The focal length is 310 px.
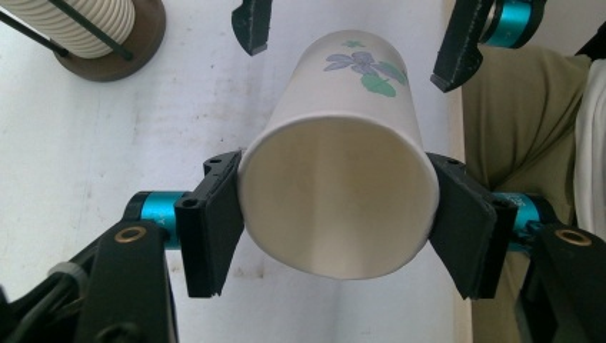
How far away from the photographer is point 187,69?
0.900ft

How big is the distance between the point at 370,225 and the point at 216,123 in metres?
0.205

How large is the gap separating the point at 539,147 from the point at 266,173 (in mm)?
358

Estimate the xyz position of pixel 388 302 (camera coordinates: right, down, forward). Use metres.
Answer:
(0.061, 0.095, 0.224)

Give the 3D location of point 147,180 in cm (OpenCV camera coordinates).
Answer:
(-13.0, 0.8, 25.9)

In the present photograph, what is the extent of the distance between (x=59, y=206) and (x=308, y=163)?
0.915ft

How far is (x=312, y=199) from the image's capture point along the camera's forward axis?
8.8cm

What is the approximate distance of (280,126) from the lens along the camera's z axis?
77 mm

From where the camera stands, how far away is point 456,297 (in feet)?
0.723

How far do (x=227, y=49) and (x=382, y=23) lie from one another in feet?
0.446

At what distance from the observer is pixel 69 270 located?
0.065 metres

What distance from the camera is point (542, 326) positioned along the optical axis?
0.212 ft

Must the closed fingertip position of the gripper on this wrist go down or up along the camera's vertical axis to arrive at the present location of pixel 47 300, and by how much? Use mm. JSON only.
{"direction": "down", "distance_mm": 18}

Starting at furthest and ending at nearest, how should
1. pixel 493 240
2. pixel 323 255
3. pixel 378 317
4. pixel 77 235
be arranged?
1. pixel 77 235
2. pixel 378 317
3. pixel 323 255
4. pixel 493 240

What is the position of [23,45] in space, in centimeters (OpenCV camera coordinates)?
(-26.9, -12.2, 29.7)

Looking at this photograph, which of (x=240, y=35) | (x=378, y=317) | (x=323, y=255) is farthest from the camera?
(x=378, y=317)

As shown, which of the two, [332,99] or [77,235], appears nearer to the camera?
[332,99]

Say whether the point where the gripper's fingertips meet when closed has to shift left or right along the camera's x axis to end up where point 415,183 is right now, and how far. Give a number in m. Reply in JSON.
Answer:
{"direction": "right", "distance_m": 0.019}

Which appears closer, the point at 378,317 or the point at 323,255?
the point at 323,255

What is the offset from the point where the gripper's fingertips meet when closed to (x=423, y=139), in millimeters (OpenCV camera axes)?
(85, -33, 129)

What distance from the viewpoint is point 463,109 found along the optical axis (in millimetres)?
342

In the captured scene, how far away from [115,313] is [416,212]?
0.071m

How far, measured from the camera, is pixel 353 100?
0.074m

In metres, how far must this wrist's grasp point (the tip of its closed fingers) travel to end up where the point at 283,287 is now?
0.146

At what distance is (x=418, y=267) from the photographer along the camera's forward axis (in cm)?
22.6

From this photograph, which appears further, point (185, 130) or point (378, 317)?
point (185, 130)

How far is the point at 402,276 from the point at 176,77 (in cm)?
24.9
